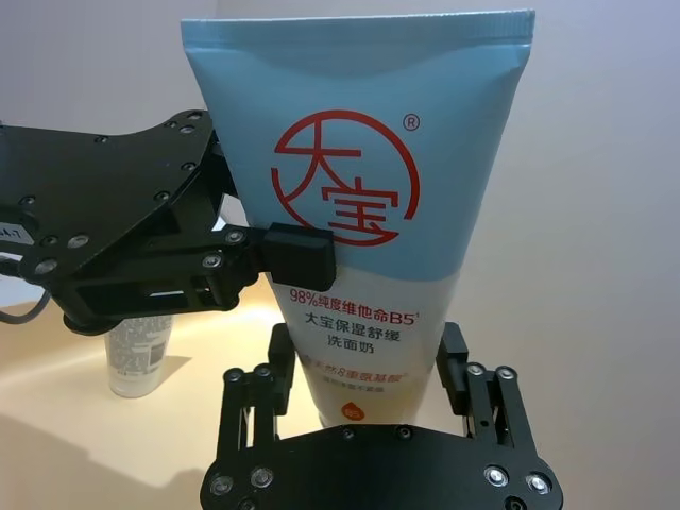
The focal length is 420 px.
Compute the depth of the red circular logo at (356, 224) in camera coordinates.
4.3 inches
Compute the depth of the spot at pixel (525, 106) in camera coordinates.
13.0 inches
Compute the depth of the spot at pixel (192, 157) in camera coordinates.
5.5 inches
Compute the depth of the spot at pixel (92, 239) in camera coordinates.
4.5 inches
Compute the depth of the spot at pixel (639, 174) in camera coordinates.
11.0 inches
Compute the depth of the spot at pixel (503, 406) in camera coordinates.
5.4 inches
